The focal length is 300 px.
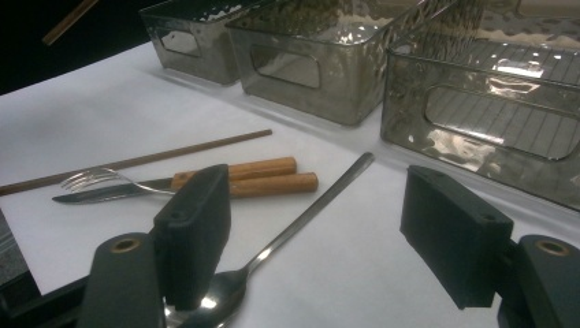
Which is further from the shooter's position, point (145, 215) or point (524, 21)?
point (524, 21)

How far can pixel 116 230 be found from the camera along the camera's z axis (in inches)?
8.38

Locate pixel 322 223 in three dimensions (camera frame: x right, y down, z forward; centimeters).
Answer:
(2.2, 3.9, 19.7)

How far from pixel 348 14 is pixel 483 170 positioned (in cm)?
36.7

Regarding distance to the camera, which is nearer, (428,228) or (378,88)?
(428,228)

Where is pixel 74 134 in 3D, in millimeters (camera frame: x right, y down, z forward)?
(-234, -32, 321)

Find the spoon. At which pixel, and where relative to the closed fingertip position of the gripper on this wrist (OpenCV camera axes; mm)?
(308, 212), offset (4, 27, 93)

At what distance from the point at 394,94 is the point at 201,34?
23.0cm

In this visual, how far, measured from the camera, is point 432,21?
0.806ft

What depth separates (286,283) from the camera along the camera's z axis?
0.555 ft

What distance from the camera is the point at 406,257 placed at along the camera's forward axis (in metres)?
0.17

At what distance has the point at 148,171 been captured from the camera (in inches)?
10.20

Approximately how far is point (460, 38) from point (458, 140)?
18.6cm

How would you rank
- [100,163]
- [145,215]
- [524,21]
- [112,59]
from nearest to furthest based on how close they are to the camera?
1. [145,215]
2. [100,163]
3. [524,21]
4. [112,59]

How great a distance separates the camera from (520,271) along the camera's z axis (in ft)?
0.20

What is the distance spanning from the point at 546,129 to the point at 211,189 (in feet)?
0.61

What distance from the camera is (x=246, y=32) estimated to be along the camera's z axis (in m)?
0.28

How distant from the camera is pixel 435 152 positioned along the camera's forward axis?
22.0 centimetres
